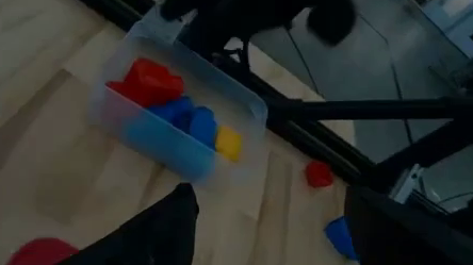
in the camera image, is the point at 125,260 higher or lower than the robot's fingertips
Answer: Lower.
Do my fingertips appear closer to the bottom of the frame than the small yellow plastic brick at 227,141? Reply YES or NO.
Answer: YES.
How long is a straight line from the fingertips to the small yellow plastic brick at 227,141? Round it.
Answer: approx 30 cm
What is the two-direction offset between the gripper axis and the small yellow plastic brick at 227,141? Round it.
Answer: 3 cm left and 8 cm down.
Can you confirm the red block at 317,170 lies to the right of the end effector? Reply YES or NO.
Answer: YES.
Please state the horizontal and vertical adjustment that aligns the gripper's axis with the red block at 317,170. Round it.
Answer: 10 cm right and 16 cm down.
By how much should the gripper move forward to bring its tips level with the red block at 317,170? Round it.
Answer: 38 cm forward.
